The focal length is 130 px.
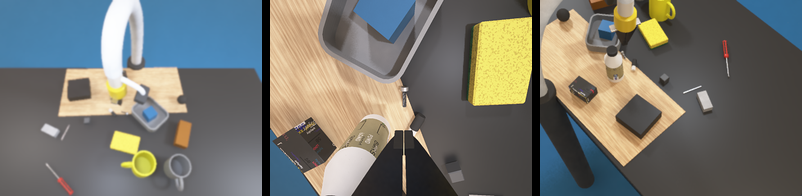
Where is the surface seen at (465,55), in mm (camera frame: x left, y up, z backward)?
(-85, 57, -176)

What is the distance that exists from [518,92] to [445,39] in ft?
0.364

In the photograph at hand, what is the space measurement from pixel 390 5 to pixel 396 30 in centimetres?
2.1

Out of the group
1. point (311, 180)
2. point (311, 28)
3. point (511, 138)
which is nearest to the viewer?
point (311, 28)

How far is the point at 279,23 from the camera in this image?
17.7 centimetres

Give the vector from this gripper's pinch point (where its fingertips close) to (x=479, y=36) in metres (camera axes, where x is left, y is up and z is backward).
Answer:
(-0.085, 0.102, -0.025)

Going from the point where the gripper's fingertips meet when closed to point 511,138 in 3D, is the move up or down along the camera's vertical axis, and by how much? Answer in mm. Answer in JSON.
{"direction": "down", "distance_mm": 31}

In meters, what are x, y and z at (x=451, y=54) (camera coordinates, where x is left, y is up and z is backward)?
(-0.068, 0.058, -0.177)

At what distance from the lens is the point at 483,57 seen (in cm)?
15.3

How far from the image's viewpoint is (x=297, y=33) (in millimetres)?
179

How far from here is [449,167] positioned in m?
0.220

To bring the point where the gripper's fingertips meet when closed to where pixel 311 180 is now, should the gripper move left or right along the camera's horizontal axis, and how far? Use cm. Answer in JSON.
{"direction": "left", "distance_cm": 17.7}

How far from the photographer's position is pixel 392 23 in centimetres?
12.7

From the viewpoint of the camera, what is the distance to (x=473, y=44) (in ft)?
0.532

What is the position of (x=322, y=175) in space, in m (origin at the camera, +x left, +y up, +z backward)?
(0.150, -0.149, -0.254)

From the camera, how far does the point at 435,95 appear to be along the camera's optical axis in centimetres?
19.5

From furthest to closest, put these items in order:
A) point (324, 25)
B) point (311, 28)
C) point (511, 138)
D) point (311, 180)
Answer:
point (311, 180) > point (511, 138) > point (311, 28) > point (324, 25)

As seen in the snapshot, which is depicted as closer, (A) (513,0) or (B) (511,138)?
(A) (513,0)

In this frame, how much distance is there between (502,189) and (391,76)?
11.12 inches

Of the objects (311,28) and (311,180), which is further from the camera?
(311,180)

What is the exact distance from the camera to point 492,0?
0.512 ft

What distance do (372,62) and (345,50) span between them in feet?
0.130

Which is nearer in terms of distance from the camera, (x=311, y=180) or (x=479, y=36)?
(x=479, y=36)

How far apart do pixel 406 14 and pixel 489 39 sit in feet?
0.319

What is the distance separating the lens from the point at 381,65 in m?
0.182

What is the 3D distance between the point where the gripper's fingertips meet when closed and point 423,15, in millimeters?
140

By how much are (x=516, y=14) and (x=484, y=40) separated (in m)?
0.058
